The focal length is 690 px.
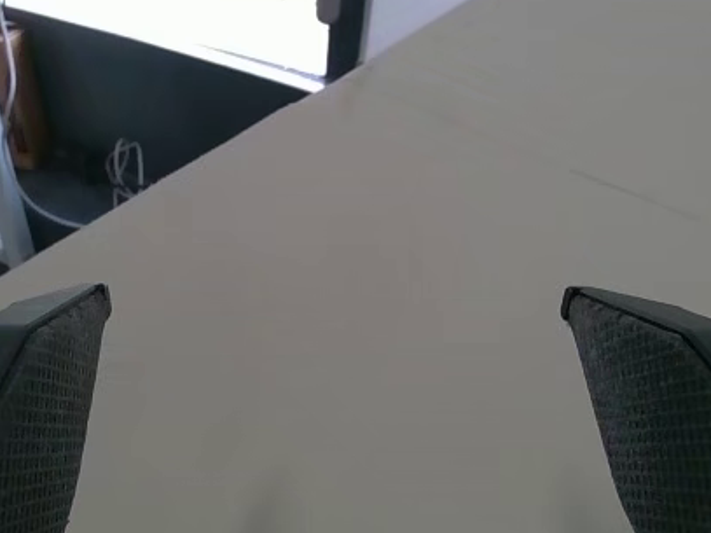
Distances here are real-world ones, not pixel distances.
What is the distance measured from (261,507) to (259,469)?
0.010 meters

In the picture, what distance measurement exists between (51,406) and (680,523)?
7.2 centimetres

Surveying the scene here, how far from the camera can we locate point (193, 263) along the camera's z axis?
234 mm

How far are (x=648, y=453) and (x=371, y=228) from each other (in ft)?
0.590

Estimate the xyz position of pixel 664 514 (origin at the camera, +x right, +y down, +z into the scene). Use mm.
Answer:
(35, 28, 84)

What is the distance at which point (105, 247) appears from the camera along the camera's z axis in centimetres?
23.6

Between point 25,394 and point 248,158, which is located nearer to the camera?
point 25,394

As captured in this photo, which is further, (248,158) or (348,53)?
(348,53)

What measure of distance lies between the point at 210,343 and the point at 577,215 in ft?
0.514

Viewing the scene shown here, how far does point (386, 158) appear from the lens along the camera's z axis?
301mm

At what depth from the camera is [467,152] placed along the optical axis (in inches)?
12.26

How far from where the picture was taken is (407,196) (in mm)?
280

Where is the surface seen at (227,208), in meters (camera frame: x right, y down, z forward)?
(-0.049, -0.022, 0.260)

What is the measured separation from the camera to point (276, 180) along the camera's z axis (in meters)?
0.278

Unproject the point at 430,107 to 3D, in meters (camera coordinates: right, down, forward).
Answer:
(0.035, -0.077, 0.340)

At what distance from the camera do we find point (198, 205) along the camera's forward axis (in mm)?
260

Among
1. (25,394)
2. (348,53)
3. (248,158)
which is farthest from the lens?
(348,53)

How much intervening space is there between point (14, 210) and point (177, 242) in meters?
0.986

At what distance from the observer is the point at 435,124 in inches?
12.86

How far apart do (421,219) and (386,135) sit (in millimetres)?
62

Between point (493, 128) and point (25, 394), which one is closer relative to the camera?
point (25, 394)

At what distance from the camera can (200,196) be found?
0.264 meters

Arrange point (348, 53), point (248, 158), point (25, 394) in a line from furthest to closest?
1. point (348, 53)
2. point (248, 158)
3. point (25, 394)
